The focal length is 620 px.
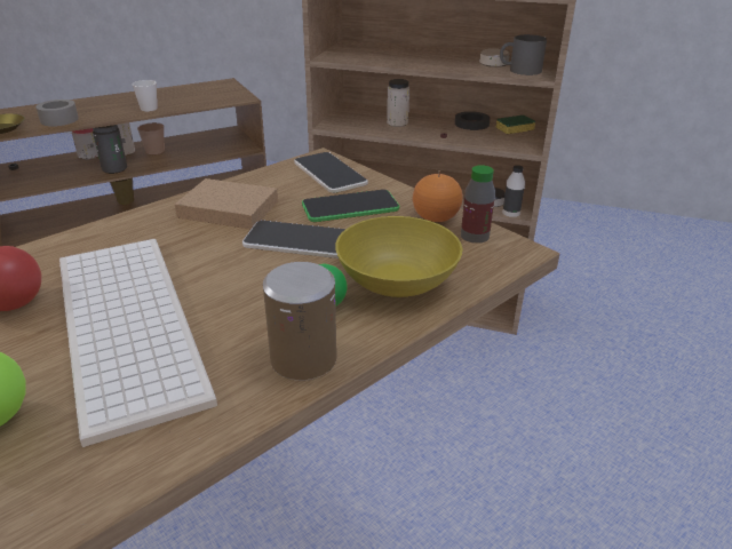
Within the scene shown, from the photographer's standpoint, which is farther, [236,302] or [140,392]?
[236,302]

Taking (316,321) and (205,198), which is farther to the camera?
(205,198)

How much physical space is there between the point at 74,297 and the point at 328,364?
13.43 inches

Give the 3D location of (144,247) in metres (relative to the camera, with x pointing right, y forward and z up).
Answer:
(-0.312, 0.873, 0.038)

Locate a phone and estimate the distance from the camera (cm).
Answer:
(349,205), 100.4 cm

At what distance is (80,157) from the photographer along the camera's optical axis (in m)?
2.105

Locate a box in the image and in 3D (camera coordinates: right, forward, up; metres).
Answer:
(227, 204), at (-0.216, 0.967, 0.109)

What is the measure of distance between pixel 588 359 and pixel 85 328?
5.763 feet

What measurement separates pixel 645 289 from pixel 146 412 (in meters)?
2.249

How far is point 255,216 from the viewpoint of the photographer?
0.953 m

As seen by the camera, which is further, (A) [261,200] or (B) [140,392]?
(A) [261,200]

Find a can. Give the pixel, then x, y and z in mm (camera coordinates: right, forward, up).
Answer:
(301, 319), at (-65, 622, -45)

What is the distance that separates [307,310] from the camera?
24.31 inches

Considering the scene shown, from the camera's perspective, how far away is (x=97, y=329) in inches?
28.16

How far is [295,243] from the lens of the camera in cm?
90.2

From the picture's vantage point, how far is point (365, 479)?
1.676 metres

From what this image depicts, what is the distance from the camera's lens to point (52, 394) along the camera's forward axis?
651 mm

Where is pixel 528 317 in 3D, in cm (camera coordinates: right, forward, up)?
(59.4, 228.9, -15.6)

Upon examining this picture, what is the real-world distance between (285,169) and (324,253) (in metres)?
0.319

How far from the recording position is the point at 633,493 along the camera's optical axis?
64.93 inches
